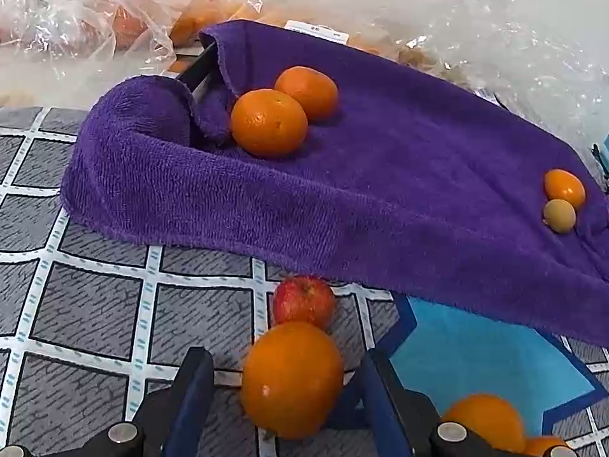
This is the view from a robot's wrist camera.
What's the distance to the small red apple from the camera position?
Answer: 13.3 centimeters
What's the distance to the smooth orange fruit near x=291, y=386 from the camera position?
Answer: 10.3 centimeters
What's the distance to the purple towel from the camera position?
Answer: 21.5 centimeters
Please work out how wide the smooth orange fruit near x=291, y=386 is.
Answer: 2.8 centimeters
